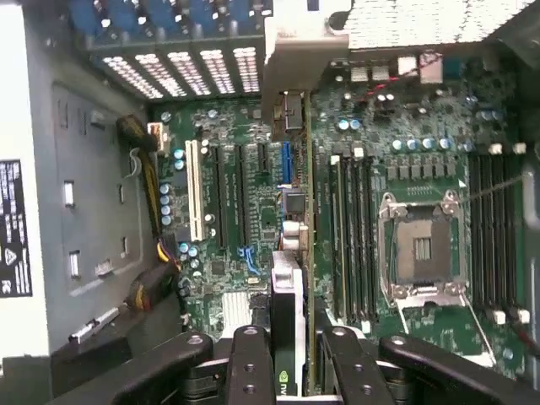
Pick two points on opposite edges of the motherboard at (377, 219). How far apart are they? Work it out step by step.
True size ~ 31.8 cm
Opposite edges: (163, 224), (522, 217)
Size in pixels = sqrt((522 - 163)**2 + (224 - 217)**2) = 359 px
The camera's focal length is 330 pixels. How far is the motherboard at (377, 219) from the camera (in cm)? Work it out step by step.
Depth = focal length * true size / size in pixels = 330 * 31.8 / 359 = 29.2 cm
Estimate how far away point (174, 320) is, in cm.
27.4
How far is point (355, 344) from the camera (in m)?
0.098
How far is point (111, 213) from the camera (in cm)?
22.5
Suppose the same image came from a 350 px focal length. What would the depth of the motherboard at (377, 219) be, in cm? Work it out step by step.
Depth = focal length * true size / size in pixels = 350 * 31.8 / 359 = 31.0 cm
